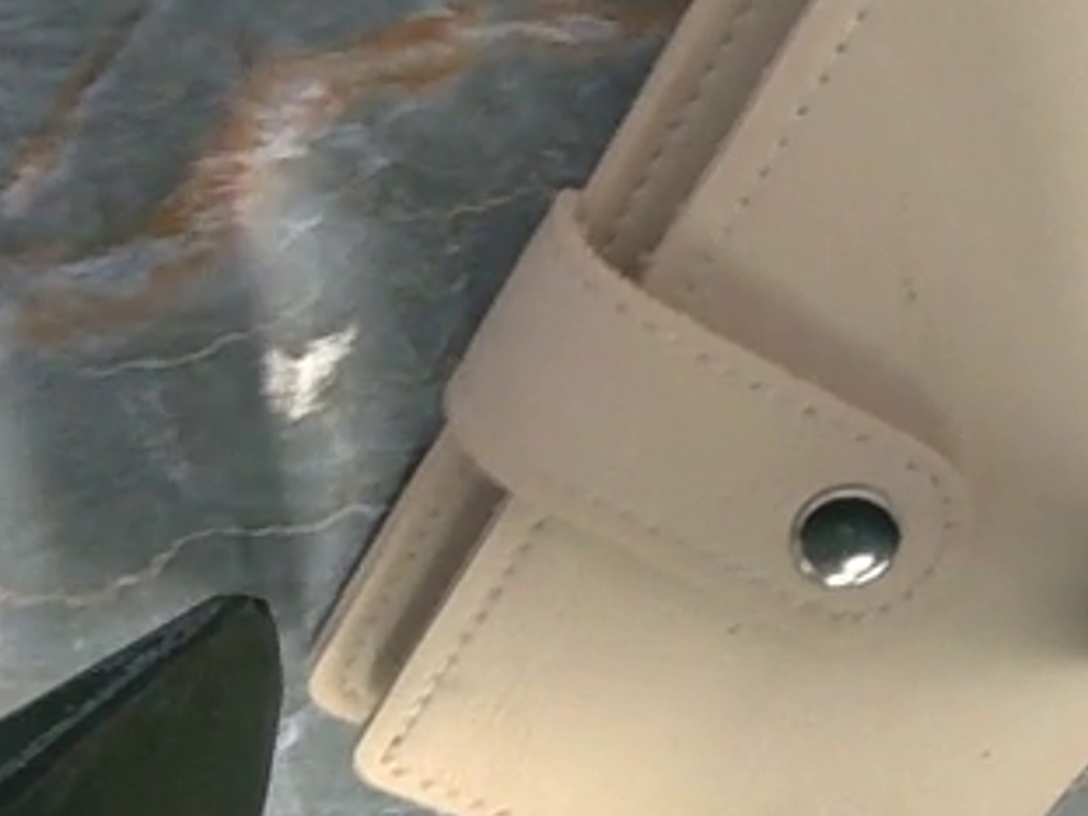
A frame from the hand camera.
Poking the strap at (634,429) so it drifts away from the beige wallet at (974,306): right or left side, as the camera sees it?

right

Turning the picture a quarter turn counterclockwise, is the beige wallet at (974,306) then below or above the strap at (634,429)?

above

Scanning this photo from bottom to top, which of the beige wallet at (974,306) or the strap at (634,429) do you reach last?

the beige wallet

